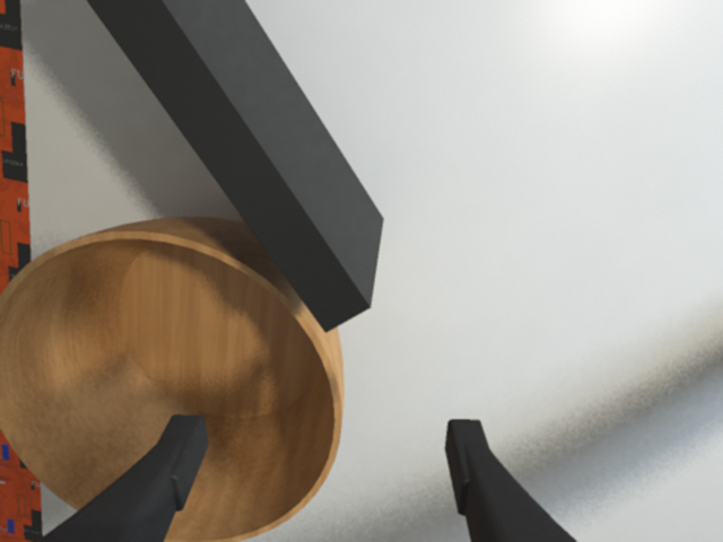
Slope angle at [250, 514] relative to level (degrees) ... 86 deg
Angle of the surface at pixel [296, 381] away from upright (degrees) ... 90 deg
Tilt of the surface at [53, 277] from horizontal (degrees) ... 83 deg
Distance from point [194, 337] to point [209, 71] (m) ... 0.252 m
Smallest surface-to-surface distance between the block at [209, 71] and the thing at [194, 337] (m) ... 0.023 m
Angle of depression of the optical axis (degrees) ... 70 deg
